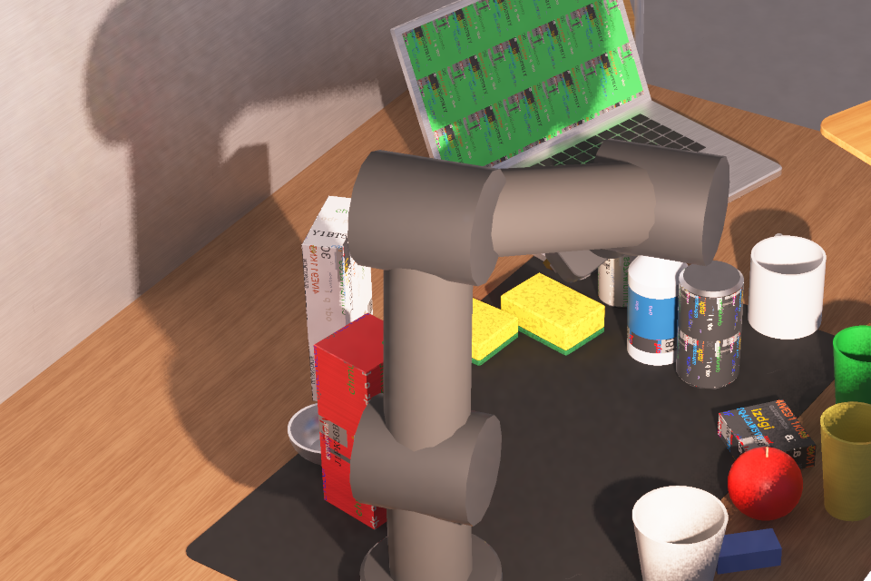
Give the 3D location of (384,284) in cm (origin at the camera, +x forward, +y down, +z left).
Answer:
(206.0, -0.5, 4.4)

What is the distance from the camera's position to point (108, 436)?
2.458 metres

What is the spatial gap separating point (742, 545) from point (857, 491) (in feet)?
0.417

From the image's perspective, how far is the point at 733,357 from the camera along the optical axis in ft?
8.130

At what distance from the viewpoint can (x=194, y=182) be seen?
106.18 inches

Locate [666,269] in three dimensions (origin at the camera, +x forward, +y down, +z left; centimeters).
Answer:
(247.8, -2.2, -23.8)

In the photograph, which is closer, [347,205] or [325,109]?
[347,205]

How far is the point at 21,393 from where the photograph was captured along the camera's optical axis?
2.523 meters

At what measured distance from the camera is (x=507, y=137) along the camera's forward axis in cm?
285.0

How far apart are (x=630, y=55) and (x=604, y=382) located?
59.4 cm

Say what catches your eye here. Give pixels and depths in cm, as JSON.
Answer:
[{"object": "cup", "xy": [679, 534], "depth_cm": 224.3}]

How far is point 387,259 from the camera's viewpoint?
2.013 metres

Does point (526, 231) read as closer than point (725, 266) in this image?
Yes

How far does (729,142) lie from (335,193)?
0.477 metres

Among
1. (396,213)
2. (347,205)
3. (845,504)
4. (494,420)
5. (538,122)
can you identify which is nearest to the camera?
(396,213)

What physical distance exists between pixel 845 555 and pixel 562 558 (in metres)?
0.266

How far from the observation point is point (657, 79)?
4.901 m

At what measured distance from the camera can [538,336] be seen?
2.572 metres
